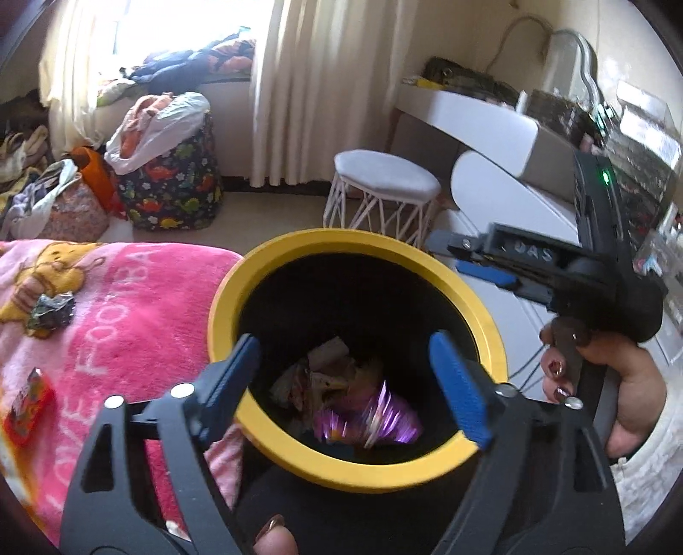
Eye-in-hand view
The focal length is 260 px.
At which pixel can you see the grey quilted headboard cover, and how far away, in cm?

No grey quilted headboard cover in view, so I can't say.

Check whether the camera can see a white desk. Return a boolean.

true

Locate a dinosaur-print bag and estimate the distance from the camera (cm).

(171, 192), 88.6 cm

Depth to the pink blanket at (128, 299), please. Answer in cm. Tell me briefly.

Looks like 21.2 cm.

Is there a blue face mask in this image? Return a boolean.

false

